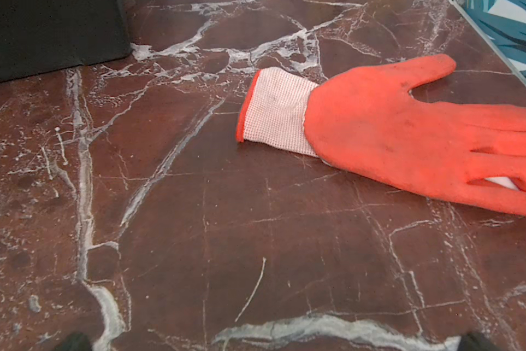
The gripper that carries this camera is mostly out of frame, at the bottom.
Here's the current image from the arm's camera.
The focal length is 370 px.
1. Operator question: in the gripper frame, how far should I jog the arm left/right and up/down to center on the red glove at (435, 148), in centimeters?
right 10.4 centimeters; down 2.3 centimeters
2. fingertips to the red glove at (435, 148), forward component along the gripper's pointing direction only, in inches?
5.9 inches
